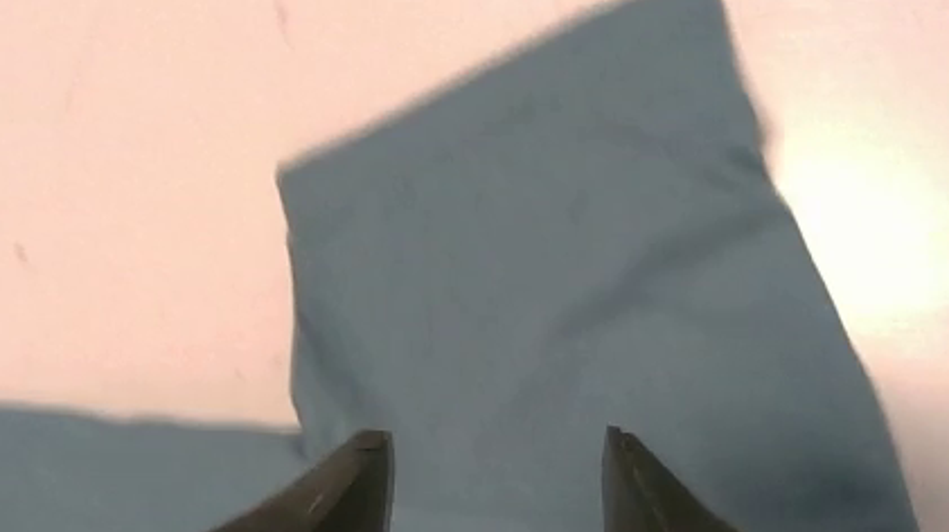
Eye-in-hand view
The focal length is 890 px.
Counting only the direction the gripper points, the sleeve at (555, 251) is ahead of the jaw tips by 0.155 metres.
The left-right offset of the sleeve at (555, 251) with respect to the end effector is 0.014 metres right.
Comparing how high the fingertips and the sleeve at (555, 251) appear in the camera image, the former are lower.
